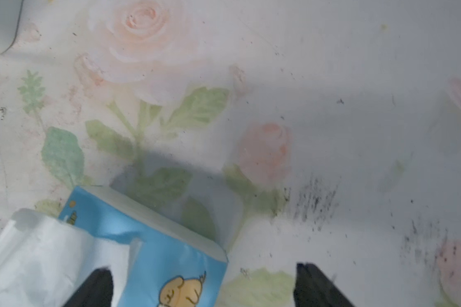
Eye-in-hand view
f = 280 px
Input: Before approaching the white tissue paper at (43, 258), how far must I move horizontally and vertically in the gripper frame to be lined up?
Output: Left by 7.3 cm, down by 2.6 cm.
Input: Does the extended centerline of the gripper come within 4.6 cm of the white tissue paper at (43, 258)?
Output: Nope.
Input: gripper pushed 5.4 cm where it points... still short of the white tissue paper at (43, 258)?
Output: Nope.
